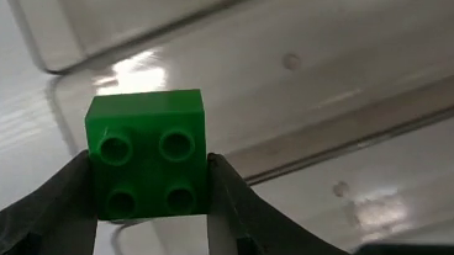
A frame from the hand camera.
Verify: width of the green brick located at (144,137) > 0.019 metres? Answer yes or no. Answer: Yes.
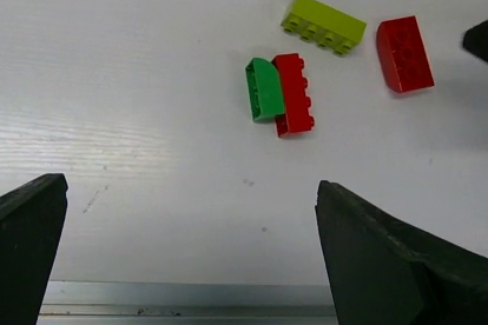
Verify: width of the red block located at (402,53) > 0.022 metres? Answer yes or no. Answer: Yes.
